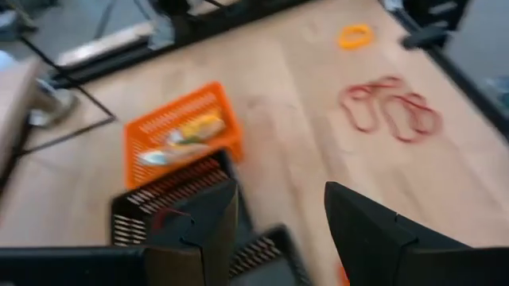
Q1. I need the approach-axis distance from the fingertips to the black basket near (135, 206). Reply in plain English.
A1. It's 6.8 in.

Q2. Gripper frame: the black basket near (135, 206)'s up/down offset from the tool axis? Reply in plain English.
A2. Should be 4.8 in down.

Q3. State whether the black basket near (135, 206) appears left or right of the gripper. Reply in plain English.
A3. Left, judging by the image.

